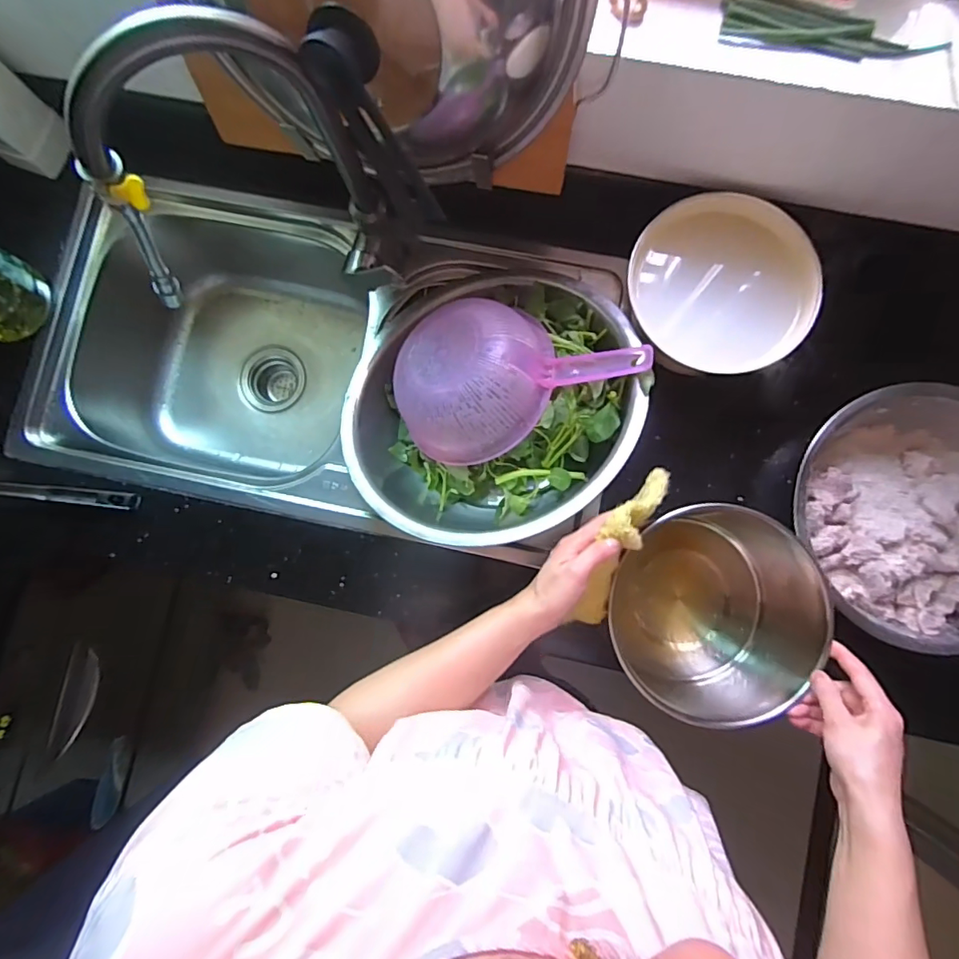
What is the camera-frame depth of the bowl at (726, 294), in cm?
60.3
